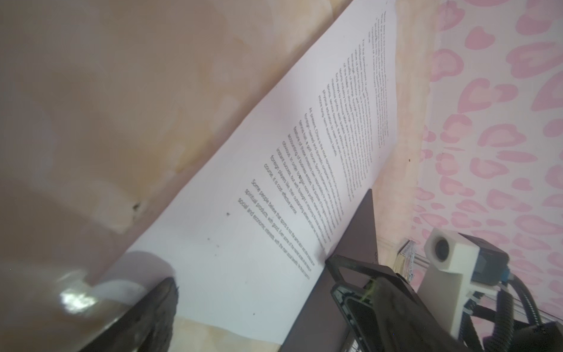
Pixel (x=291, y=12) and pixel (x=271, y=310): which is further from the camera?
Pixel (x=271, y=310)

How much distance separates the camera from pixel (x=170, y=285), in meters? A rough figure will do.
0.09 m

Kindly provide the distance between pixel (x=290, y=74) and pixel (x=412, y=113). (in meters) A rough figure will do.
0.32 m

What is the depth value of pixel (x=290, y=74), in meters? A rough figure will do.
0.12 m

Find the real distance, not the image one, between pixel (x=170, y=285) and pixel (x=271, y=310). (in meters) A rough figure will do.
0.11 m

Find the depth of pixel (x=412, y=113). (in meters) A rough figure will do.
0.35 m

